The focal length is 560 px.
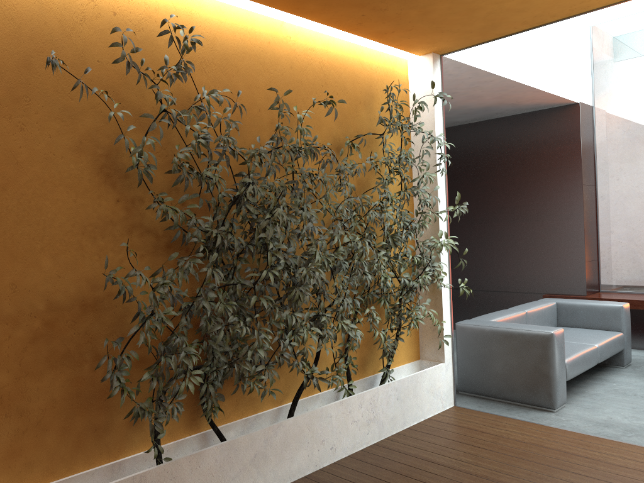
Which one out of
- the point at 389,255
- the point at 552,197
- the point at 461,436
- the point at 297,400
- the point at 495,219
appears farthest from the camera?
the point at 495,219

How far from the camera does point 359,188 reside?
4334mm

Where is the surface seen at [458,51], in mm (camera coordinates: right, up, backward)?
(1131, 1572, -4610)

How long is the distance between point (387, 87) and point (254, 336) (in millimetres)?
2301

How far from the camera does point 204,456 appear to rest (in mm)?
3016

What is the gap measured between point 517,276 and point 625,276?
1.28 m

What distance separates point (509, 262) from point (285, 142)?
522cm

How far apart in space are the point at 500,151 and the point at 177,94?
5522 millimetres

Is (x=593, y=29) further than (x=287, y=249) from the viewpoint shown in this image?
Yes

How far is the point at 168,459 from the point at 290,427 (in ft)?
2.68

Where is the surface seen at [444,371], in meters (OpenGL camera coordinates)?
(1.03, -1.09, -4.68)

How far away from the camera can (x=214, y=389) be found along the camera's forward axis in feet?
10.6

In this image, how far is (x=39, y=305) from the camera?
8.77ft

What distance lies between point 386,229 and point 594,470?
81.3 inches

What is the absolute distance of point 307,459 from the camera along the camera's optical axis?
3.55 metres

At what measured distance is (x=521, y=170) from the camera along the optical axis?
745 centimetres

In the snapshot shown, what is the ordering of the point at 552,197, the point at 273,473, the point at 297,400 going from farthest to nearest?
the point at 552,197 > the point at 297,400 > the point at 273,473

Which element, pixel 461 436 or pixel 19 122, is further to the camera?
pixel 461 436

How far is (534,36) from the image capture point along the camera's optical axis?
6043mm

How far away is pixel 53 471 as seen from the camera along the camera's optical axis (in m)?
2.70

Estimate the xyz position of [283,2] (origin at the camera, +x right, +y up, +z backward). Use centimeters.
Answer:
(-24, 150, -351)

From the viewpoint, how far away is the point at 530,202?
7379 millimetres

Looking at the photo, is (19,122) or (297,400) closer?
(19,122)
